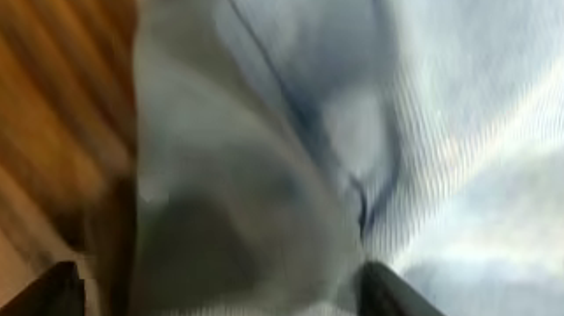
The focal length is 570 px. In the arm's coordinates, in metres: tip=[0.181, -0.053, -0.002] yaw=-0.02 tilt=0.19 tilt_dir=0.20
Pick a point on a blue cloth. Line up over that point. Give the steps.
Blue cloth: at (461, 46)
Going straight down, the gripper lands at: (210, 251)
Error right in the picture ~ 0.044 m
Error up in the picture ~ 0.037 m
Picture right, in the arm's axes = (cos(yaw), sin(yaw)) = (cos(-0.02), sin(-0.02)) = (1.000, -0.020)
Picture up, in the arm's axes = (-sin(yaw), cos(yaw)) = (0.020, 1.000)
Move = error right * picture right + error up * picture up = 0.044 * (1.000, -0.020) + 0.037 * (0.020, 1.000) = (0.045, 0.036) m
Goal = tip + move = (0.181, -0.053) + (0.045, 0.036) = (0.226, -0.017) m
Distance to move = sqrt(0.045**2 + 0.036**2) = 0.058 m
Lined up already (within 0.02 m)? 0.058 >= 0.02, so no
